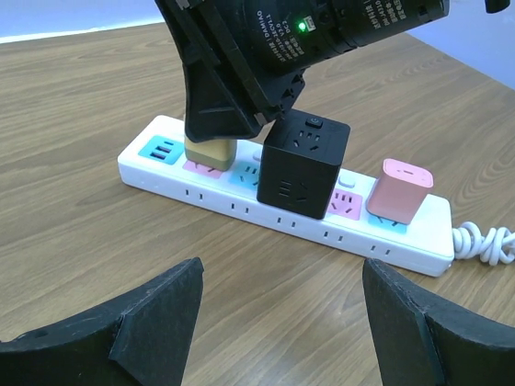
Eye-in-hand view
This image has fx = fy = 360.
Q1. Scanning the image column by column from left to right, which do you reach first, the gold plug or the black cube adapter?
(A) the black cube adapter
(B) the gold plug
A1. B

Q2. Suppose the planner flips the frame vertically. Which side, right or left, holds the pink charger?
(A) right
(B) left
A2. A

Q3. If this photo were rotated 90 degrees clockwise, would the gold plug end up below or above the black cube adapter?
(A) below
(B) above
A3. B

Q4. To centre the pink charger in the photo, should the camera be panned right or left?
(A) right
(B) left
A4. A

